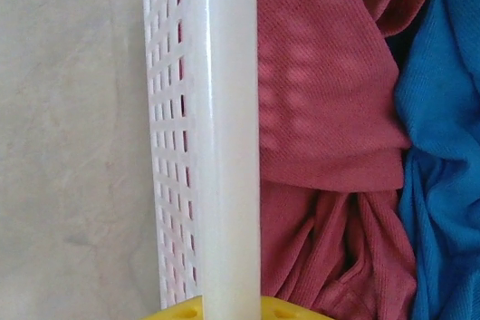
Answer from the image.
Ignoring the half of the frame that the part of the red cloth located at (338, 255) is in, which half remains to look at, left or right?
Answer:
left
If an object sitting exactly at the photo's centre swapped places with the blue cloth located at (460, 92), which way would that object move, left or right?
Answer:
right
